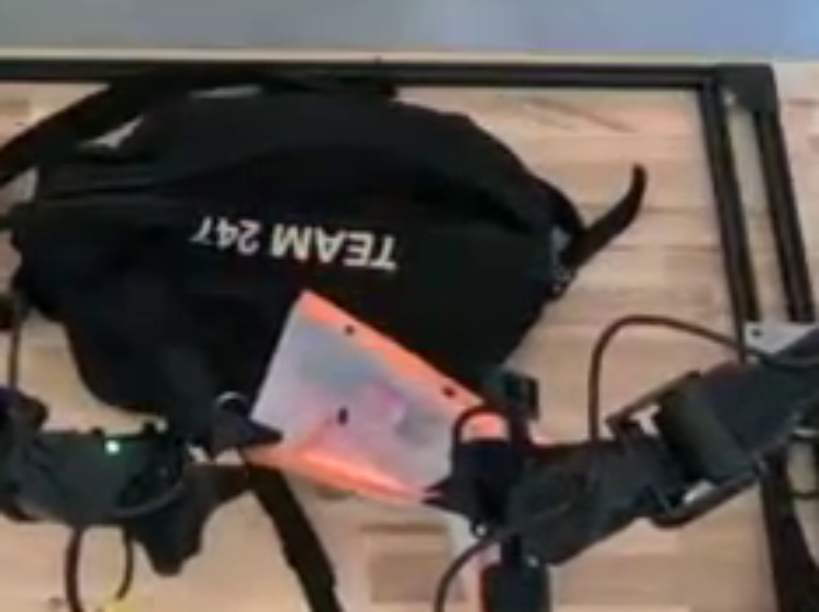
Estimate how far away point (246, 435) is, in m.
0.854
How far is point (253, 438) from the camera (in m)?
0.854
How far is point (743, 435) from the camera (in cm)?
70.4
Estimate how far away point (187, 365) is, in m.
0.809
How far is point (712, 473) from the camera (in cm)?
70.7
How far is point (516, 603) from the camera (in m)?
0.792
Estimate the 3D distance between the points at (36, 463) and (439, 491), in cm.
33.1
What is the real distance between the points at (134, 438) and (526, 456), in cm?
28.6
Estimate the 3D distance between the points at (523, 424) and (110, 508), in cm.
31.8
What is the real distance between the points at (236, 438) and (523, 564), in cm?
22.9
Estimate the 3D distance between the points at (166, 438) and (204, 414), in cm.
5.6
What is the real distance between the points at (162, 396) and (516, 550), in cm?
28.4
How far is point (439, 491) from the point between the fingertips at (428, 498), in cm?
2.0
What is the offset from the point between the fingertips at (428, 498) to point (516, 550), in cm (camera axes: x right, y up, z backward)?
5.5, -2.1, 8.1
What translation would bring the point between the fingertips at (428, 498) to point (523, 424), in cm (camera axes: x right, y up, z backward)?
6.7, 6.7, 4.5
